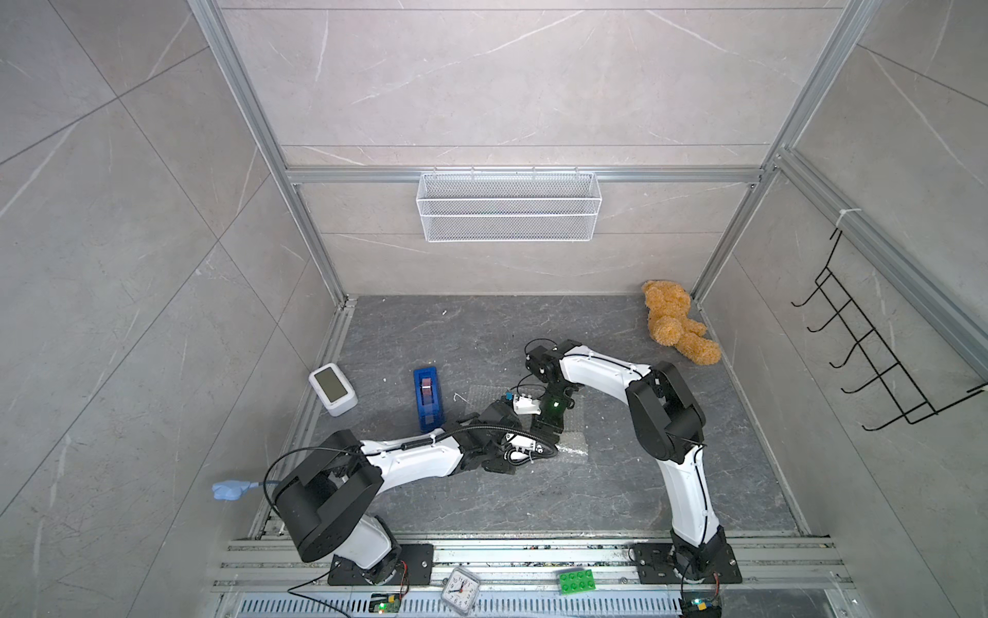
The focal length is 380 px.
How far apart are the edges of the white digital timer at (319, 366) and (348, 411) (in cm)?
15.3
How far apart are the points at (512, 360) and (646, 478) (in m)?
0.450
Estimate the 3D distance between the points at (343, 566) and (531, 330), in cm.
73.6
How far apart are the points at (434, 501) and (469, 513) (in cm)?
8.2
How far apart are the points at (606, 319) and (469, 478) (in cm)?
63.2
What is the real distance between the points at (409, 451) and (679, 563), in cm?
53.6
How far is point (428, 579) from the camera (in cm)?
73.4
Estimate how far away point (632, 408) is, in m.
0.575
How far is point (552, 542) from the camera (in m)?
0.783
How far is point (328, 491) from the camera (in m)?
0.470
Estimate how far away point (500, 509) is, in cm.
82.1
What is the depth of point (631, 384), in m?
0.576
